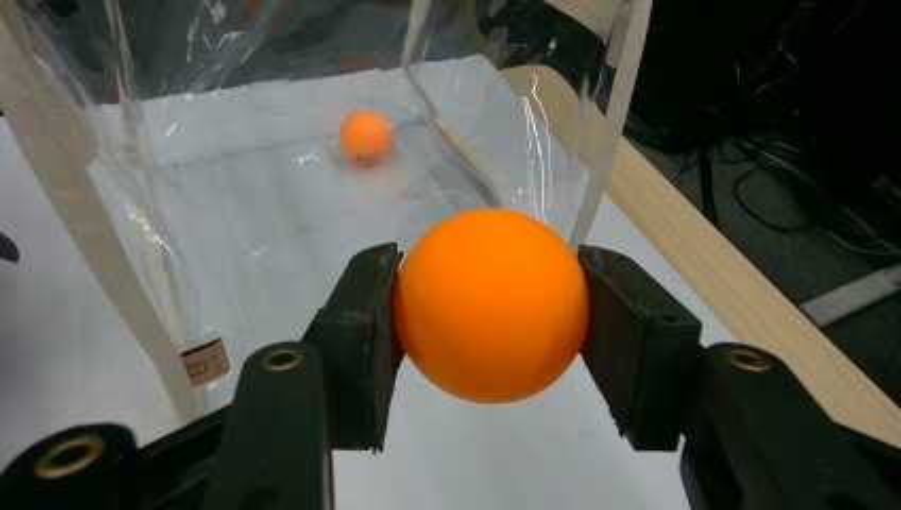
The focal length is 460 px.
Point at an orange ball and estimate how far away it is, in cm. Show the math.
Pixel: (366, 134)
Edge pixels: (366, 111), (366, 164)
Apparent span = 164 - 111 = 53 px
True span ≈ 4.0 cm
Depth = focal length * true span / apparent span = 460 * 4.0 / 53 = 34.7 cm
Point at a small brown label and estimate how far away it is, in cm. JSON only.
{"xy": [205, 360], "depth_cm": 20.9}
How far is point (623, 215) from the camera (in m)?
0.38
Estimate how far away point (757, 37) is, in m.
1.39
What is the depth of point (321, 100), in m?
0.41
